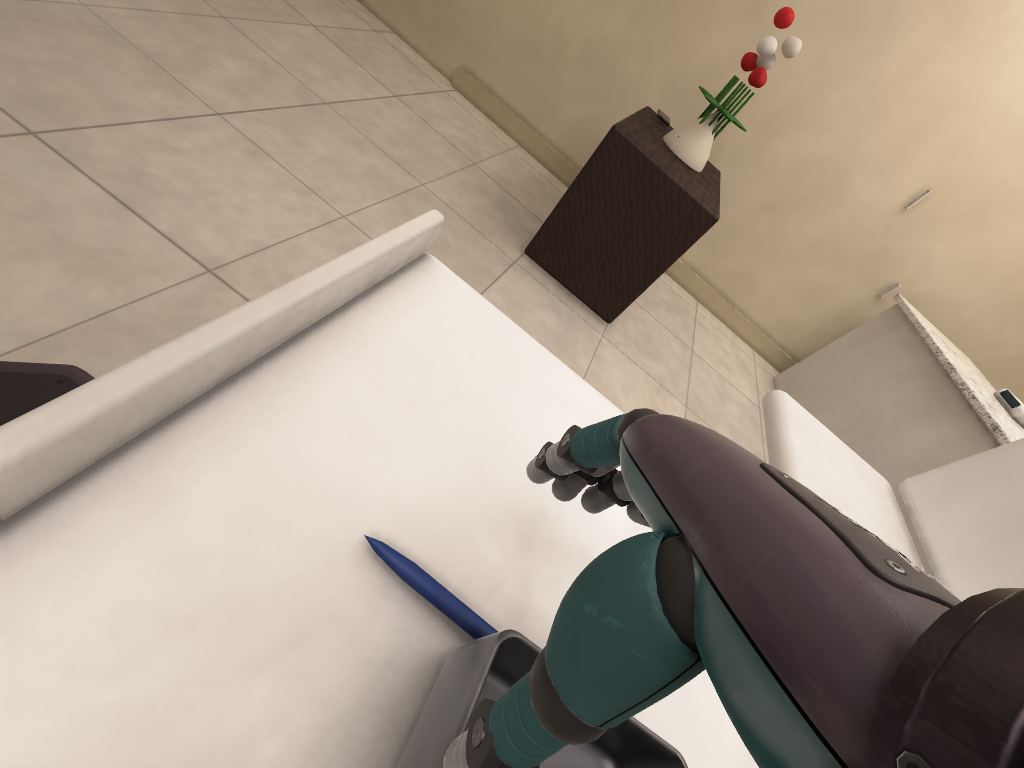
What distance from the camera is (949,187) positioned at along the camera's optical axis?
2467mm

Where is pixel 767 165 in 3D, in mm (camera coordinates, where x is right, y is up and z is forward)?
(1637, 1400, 2721)

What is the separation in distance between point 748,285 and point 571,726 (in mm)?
3620

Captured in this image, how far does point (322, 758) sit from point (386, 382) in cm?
18.9

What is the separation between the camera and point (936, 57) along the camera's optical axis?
221.1cm

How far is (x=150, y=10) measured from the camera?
1.776 metres

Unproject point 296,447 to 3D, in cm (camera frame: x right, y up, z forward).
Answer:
(-11.6, -3.4, 23.0)

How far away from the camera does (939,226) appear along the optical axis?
2.580 metres

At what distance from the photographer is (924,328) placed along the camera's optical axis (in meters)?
2.309

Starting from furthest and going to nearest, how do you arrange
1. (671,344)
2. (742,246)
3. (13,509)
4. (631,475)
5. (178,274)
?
1. (742,246)
2. (671,344)
3. (178,274)
4. (13,509)
5. (631,475)

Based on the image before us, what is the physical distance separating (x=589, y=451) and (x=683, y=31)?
3.310 meters

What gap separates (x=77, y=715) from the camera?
0.470ft

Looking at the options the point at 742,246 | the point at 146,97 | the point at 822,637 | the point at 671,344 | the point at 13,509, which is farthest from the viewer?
the point at 742,246

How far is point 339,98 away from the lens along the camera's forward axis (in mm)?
2182

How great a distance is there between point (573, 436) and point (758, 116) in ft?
10.810

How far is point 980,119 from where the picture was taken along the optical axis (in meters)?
2.275

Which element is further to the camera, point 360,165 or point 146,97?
point 360,165

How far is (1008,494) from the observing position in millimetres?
1181

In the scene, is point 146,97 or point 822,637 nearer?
point 822,637

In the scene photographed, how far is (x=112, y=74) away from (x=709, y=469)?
2270mm

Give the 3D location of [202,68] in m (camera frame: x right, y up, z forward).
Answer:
(-1.272, 1.297, 1.745)

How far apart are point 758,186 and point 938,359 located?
1454 millimetres
